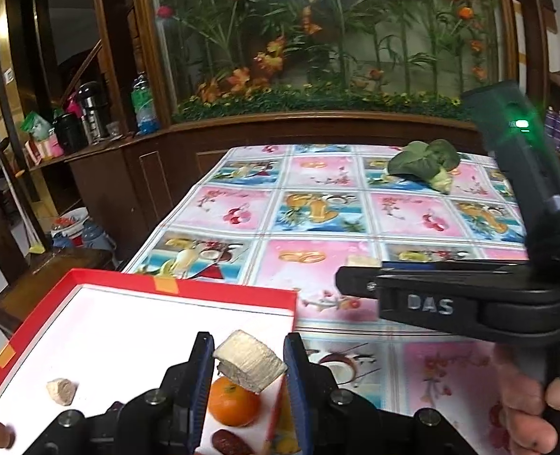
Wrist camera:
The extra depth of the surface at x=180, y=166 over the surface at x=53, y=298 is 1.236 m.
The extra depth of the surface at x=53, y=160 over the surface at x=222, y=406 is 1.206 m.
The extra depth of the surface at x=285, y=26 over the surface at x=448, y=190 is 0.676 m.
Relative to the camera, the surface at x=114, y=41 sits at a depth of 1.185 m.
